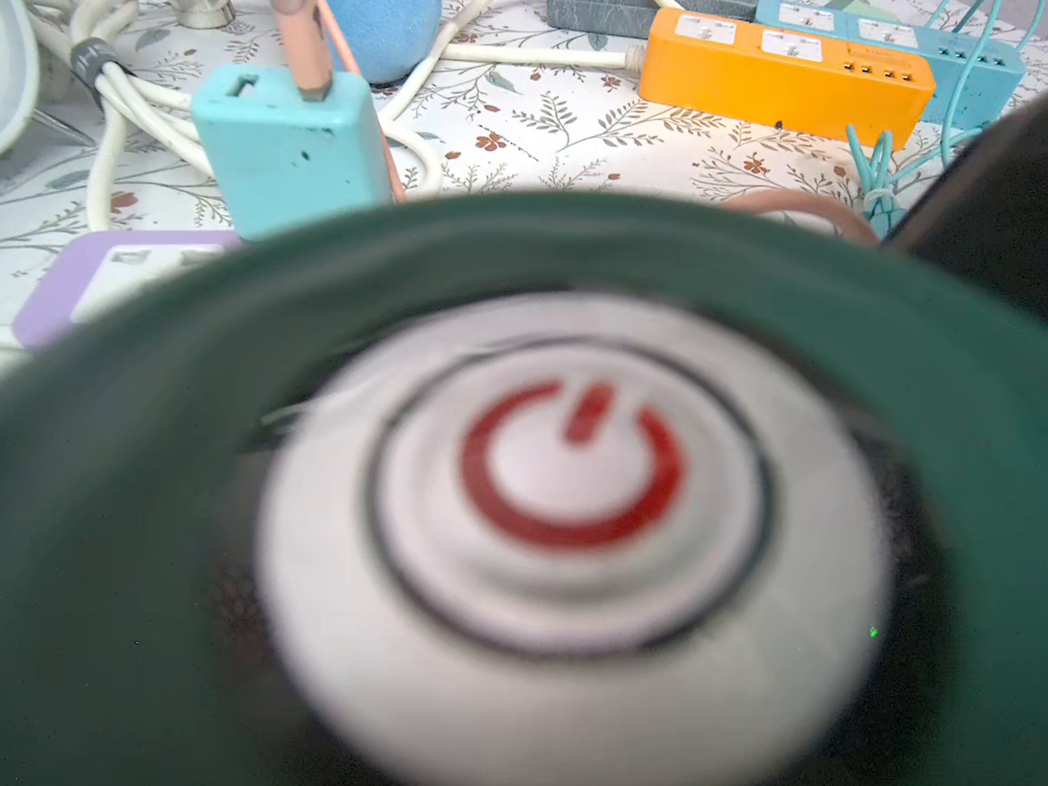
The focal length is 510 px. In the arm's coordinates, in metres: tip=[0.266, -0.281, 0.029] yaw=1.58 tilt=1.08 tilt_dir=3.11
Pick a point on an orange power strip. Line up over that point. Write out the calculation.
Orange power strip: pixel (746, 70)
Going straight down, the gripper lands at: (557, 761)
Error right in the picture: about 0.099 m
Error up in the picture: about 0.301 m
Picture right, in the arm's axes = (cos(yaw), sin(yaw)) = (cos(1.58), sin(1.58)) = (-0.009, 1.000)
Picture up, in the arm's axes = (-sin(yaw), cos(yaw)) = (-1.000, -0.009)
Move = error right * picture right + error up * picture up = 0.099 * (-0.009, 1.000) + 0.301 * (-1.000, -0.009) = (-0.302, 0.096) m
New position = tip + move = (0.266, -0.281) + (-0.302, 0.096) = (-0.036, -0.185) m
Distance to move = sqrt((-0.302)^2 + 0.096^2) = 0.317 m
Lined up before moving (within 0.02 m)? 0.317 >= 0.02, so no
